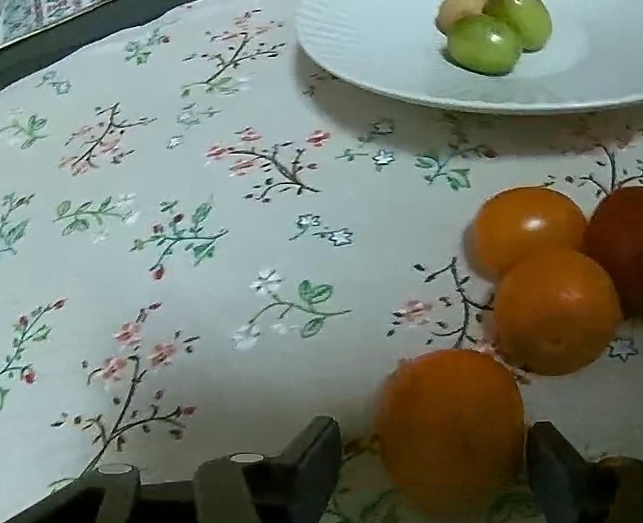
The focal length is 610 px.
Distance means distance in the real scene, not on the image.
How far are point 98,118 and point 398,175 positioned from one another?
0.181 m

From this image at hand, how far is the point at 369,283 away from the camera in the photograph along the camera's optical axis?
0.680 feet

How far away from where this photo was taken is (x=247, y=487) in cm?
9.6

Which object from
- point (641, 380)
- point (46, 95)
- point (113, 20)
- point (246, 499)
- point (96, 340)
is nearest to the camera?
point (246, 499)

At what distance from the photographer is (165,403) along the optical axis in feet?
0.639

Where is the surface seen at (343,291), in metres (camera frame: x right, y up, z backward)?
(0.007, -0.010, -0.207)

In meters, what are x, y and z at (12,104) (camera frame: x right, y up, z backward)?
(-0.189, 0.094, -0.323)

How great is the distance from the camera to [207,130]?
28.6 centimetres

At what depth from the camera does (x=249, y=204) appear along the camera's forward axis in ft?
0.802

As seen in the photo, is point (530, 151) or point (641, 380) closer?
point (641, 380)

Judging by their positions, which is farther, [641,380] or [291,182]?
[291,182]

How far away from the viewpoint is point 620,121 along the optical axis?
0.769ft

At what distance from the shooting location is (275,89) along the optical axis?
0.301 metres

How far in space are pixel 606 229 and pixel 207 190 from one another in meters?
0.162

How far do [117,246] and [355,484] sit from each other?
14.7 centimetres

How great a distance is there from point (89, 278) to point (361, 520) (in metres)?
0.152

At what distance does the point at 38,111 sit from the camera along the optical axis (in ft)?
1.052

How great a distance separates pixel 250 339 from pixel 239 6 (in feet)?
0.808

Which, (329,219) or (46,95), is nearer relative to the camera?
(329,219)

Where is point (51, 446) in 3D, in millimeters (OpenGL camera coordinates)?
(-98, -62, -193)

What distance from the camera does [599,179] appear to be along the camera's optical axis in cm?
21.4

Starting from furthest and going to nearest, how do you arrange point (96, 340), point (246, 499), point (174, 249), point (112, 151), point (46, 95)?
point (46, 95)
point (112, 151)
point (174, 249)
point (96, 340)
point (246, 499)

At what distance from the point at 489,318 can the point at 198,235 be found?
4.72 inches
